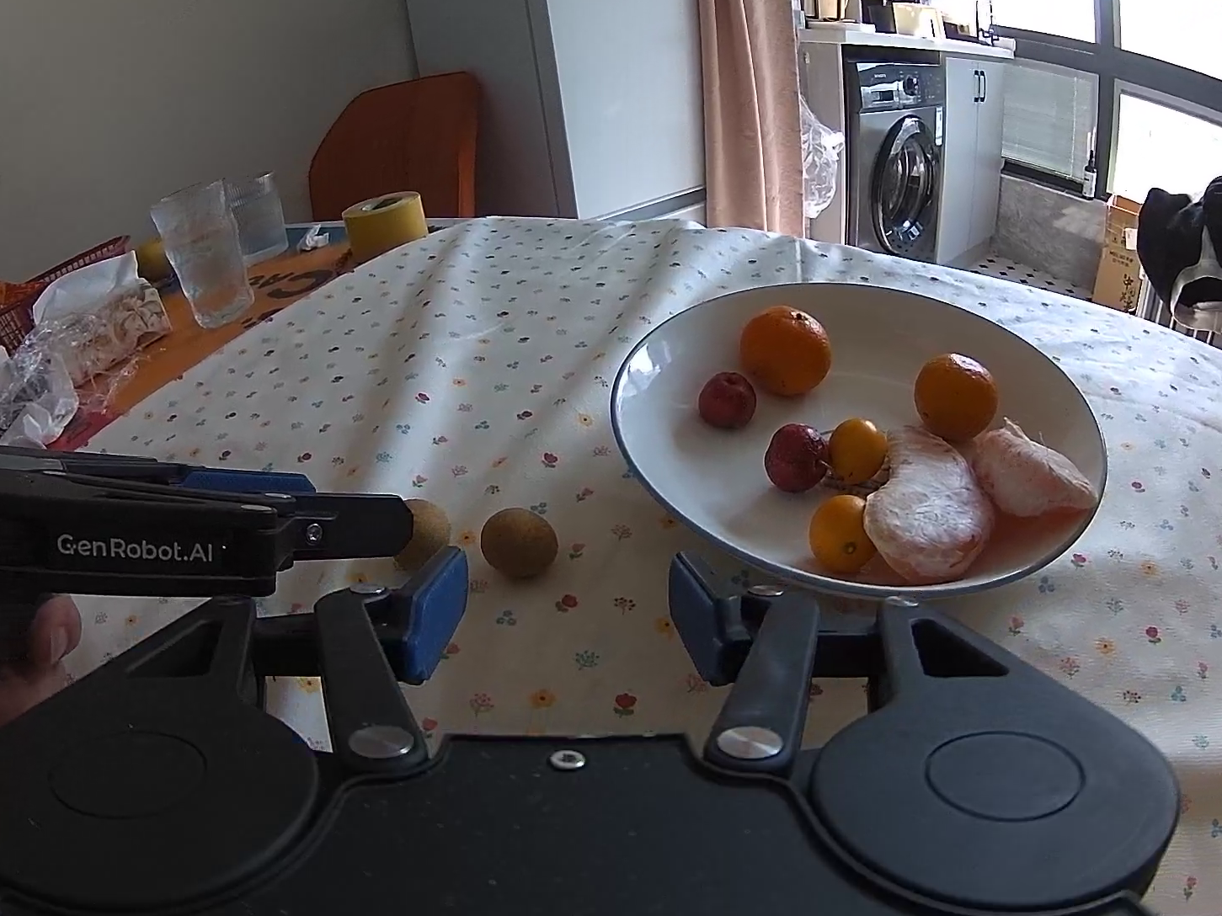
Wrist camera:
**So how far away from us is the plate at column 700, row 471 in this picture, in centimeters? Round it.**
25 centimeters

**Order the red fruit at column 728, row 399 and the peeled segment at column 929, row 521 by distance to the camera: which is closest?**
The peeled segment

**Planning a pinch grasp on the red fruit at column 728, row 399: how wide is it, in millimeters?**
26 millimeters

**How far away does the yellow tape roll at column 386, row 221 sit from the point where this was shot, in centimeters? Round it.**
56 centimeters

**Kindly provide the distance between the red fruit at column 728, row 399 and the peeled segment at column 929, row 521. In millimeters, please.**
112 millimeters

